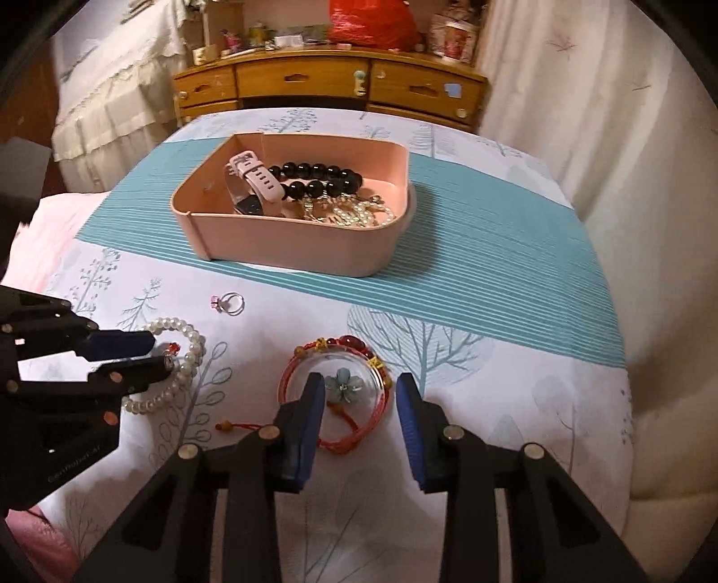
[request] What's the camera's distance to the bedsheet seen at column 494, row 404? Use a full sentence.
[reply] The camera depth at the bedsheet seen at column 494, row 404 is 5.9 inches.
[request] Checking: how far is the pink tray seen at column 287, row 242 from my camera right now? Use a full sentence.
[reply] The distance between the lens and the pink tray seen at column 287, row 242 is 6.6 inches.
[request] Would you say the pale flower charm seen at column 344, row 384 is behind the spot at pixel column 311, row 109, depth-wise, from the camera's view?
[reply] No
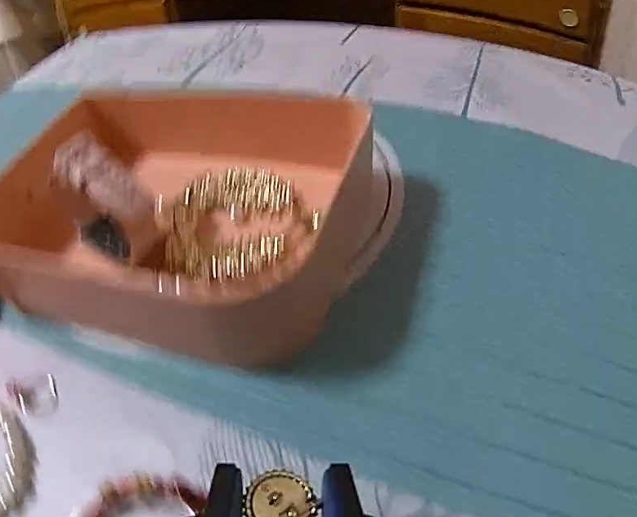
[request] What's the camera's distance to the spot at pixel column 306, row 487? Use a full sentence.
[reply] The camera depth at the spot at pixel column 306, row 487 is 4.7 inches.
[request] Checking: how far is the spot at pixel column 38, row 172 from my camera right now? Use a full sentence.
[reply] The distance between the lens and the spot at pixel column 38, row 172 is 9.7 inches.
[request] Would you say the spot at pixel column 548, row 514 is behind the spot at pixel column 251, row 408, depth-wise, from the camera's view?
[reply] No
